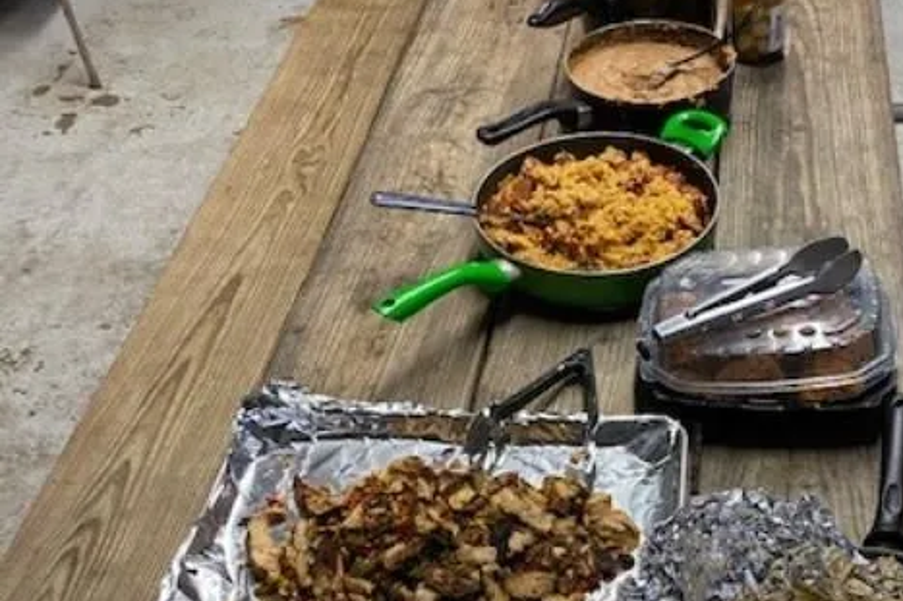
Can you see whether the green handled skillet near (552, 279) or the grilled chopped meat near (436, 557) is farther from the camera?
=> The green handled skillet is farther.
